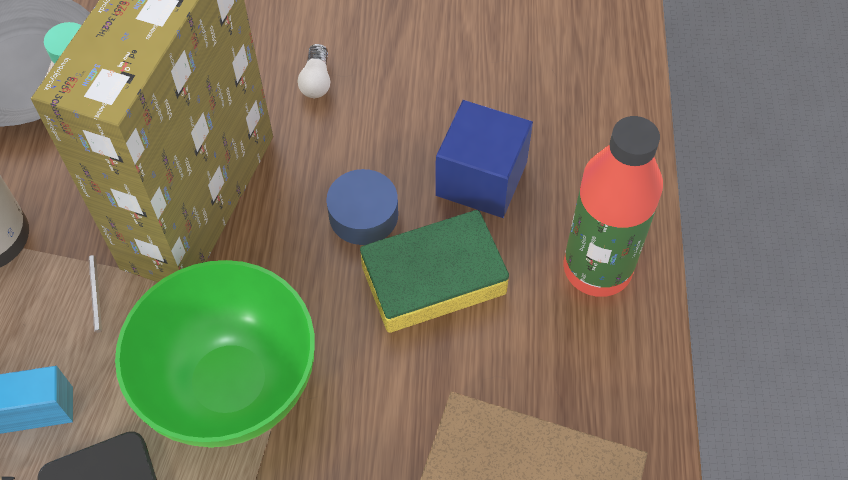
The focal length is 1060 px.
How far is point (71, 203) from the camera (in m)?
0.847
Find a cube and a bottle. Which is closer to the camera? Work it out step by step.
Cube: pixel (482, 158), depth ~ 79.7 cm
Bottle: pixel (614, 209), depth ~ 70.0 cm
Depths: 70.0 < 79.7
Closer to the camera: bottle
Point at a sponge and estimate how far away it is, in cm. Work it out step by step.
Pixel: (434, 270)
Opposite edges: (371, 290), (496, 249)
Size in pixels = sqrt((496 - 371)**2 + (290 - 249)**2) = 132 px
Actual size ~ 9.9 cm
Distance from the camera = focal length * actual size / size in pixels = 1060 * 9.9 / 132 = 79.5 cm
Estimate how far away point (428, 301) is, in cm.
76.8
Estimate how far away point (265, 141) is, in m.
0.861
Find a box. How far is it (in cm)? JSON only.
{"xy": [159, 125], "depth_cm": 67.0}
